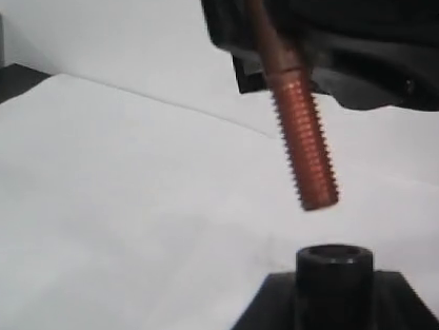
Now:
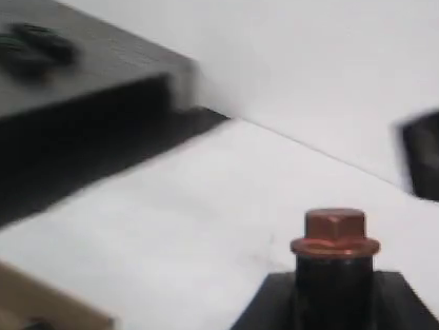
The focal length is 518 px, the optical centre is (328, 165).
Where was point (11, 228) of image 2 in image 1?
out of view
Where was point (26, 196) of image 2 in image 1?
out of view
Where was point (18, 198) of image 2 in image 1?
out of view
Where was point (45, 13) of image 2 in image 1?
out of view
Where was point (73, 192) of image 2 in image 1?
out of view
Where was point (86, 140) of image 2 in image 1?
out of view
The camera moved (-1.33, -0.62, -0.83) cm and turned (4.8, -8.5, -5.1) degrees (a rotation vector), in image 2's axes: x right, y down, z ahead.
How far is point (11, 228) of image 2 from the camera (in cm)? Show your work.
Match in image 1: out of view, so can't triangulate
Estimated depth ≈ 50.6 cm
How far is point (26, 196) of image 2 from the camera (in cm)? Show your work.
Match in image 1: out of view, so can't triangulate
Estimated depth ≈ 55.2 cm
